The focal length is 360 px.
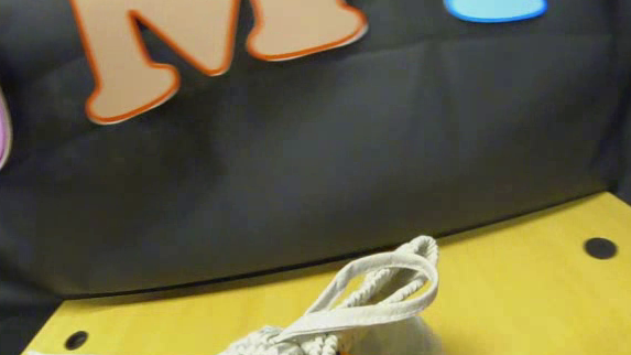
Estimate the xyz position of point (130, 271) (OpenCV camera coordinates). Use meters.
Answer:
(-0.308, 0.172, 0.507)

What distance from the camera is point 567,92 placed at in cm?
42.0

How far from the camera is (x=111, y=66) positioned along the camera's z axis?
14.42 inches

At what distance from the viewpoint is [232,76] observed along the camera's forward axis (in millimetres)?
395

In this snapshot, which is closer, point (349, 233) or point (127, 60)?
point (127, 60)

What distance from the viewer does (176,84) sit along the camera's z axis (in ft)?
1.271

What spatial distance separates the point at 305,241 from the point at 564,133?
0.453 meters

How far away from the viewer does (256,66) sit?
0.393 meters

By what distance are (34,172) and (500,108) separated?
2.236 feet

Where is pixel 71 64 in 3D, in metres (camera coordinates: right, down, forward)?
(-0.311, -0.176, 0.355)

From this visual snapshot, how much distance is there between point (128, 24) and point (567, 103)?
2.005 ft

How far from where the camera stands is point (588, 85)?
1.353 feet

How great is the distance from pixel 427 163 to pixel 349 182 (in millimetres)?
113

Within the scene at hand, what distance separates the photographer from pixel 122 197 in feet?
1.468

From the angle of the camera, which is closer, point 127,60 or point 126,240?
point 127,60

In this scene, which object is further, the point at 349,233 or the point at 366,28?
the point at 349,233

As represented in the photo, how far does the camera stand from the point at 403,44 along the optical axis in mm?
401

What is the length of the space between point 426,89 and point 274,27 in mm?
207

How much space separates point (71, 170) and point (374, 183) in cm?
43.4

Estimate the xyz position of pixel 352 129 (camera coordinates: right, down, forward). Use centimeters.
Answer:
(4.8, -7.0, 44.5)

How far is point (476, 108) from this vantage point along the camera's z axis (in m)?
0.437
